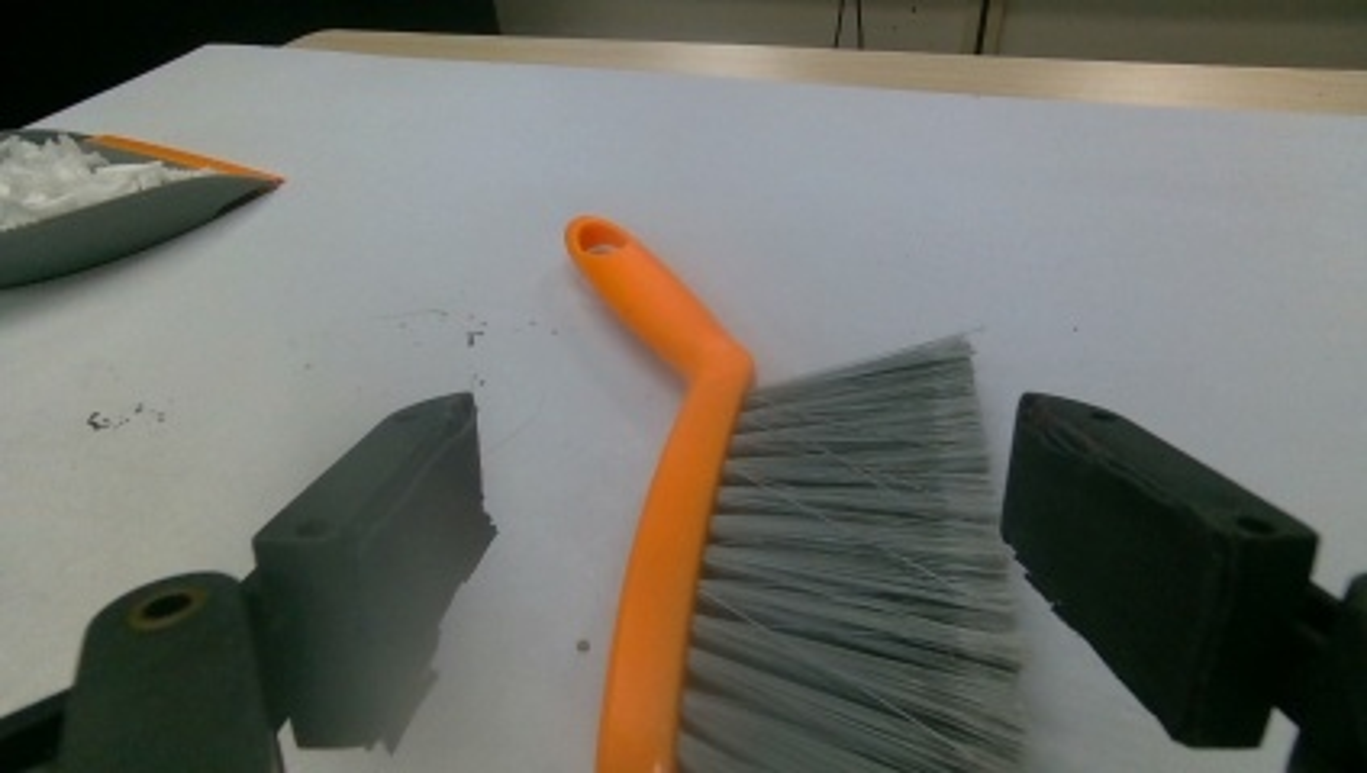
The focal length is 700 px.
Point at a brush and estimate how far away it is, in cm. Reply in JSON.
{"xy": [817, 655], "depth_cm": 13.6}
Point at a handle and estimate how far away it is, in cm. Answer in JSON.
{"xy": [633, 281], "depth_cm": 23.2}
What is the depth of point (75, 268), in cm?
31.7
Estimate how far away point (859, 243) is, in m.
0.253
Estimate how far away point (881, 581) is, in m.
0.155
